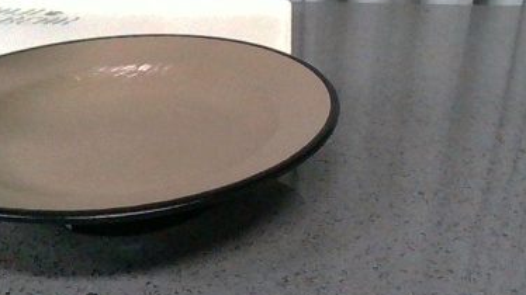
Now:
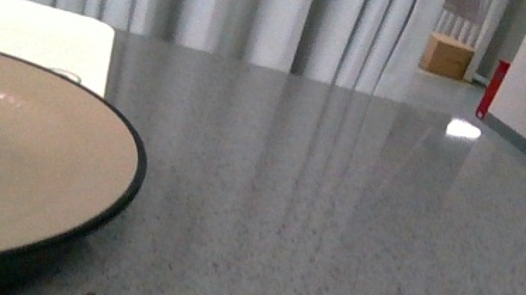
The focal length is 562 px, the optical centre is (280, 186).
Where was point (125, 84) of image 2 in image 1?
[310, 48]
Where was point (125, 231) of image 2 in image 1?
[330, 173]
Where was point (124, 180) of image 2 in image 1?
[320, 118]
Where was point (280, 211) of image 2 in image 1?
[483, 136]
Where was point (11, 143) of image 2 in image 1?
[219, 110]
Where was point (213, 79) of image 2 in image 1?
[393, 27]
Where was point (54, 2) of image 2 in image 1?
out of view
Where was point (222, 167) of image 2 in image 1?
[415, 105]
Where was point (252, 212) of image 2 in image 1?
[452, 142]
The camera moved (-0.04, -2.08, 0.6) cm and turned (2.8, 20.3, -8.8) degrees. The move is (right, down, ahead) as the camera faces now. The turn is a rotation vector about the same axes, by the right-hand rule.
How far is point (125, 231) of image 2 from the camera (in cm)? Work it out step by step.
Same point in image 1: (330, 173)
Lens distortion: small
Without the rotation = (330, 173) rotated by (-2.8, -20.3, 8.8) degrees = (127, 193)
Shift in y = 193 − 231 = -38 px
Pixels from centre = 193 − 186 = 7 px
Depth = (focal length × move down − pixels from centre × move ahead) / shift = (562 × (-2.08) − 7 × 0.6) / (-38) = (-1168.96 − 4.2) / (-38) = -1173.16 / (-38) = 30.9 cm
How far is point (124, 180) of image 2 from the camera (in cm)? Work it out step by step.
Same point in image 1: (320, 118)
Lens distortion: small
Without the rotation = (320, 118) rotated by (-2.8, -20.3, 8.8) degrees = (126, 135)
Shift in y = 135 − 180 = -45 px
Pixels from centre = 135 − 186 = -51 px
Depth = (focal length × move down − pixels from centre × move ahead) / shift = (562 × (-2.08) − (-51) × 0.6) / (-45) = (-1168.96 − (-30.6)) / (-45) = -1138.36 / (-45) = 25.3 cm
